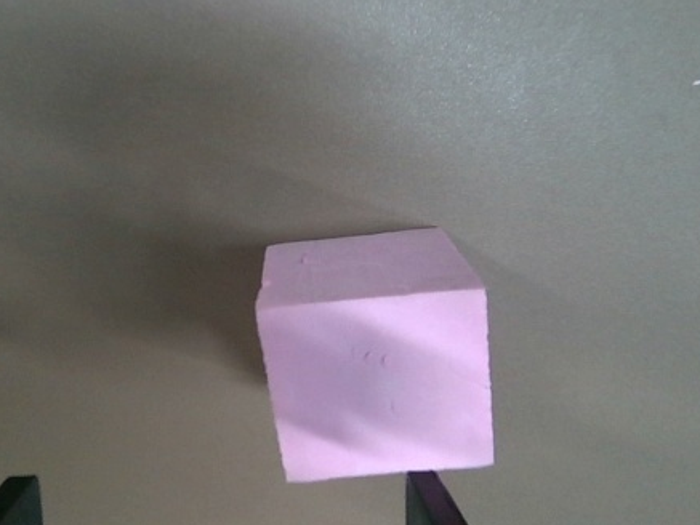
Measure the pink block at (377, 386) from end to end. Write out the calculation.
Actual size ~ 7.8 cm
Edges: (365, 235), (385, 473)
Size in the image = sqrt((385 - 365)**2 + (473 - 235)**2) = 239 px
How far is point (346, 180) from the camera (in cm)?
21.8
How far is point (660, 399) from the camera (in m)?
0.237
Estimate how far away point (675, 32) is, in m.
0.197
